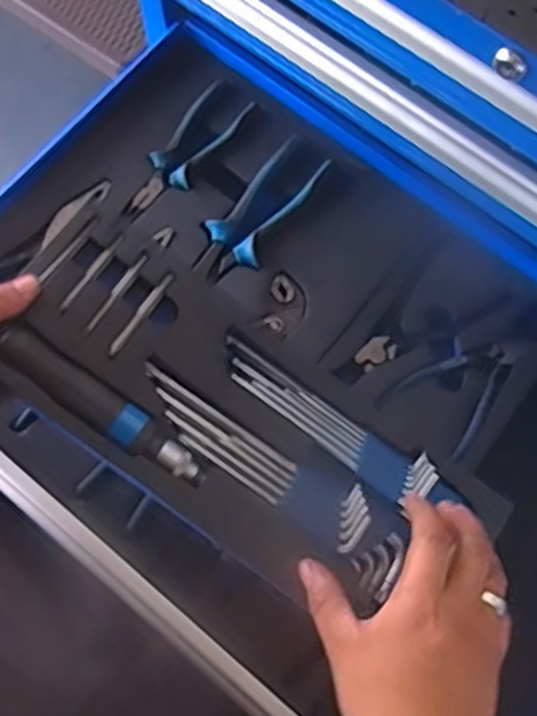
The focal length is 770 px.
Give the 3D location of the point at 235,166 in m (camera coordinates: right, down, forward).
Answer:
(-0.029, -0.167, 0.658)

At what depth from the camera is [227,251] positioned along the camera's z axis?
0.643 m

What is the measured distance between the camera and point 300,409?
0.556 metres

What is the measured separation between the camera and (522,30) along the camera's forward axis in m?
0.428

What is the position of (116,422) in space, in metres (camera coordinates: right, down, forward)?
(-0.102, 0.043, 0.518)

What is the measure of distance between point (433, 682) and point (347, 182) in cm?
39.8

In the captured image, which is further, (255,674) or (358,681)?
(255,674)

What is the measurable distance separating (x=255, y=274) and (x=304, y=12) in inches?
8.76

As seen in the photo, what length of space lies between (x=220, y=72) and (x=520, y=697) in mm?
575

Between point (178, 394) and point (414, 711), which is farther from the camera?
point (178, 394)

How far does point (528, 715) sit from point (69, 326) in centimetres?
44.7

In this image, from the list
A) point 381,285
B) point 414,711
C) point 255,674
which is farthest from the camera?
point 381,285

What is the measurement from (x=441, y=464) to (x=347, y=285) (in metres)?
0.162

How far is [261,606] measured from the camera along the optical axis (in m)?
0.577

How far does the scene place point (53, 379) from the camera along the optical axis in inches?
20.21

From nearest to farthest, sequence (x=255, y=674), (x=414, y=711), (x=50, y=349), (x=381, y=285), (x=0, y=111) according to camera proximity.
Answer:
1. (x=414, y=711)
2. (x=50, y=349)
3. (x=255, y=674)
4. (x=381, y=285)
5. (x=0, y=111)

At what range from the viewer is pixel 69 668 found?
49.6 centimetres

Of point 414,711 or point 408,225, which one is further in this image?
point 408,225

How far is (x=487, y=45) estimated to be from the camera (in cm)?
44.5

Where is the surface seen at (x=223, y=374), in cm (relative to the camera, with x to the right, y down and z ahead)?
(-3.2, 1.1, 55.4)

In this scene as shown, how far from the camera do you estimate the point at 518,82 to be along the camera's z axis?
0.455 meters

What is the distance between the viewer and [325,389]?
24.27 inches

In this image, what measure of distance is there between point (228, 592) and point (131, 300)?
0.745 ft
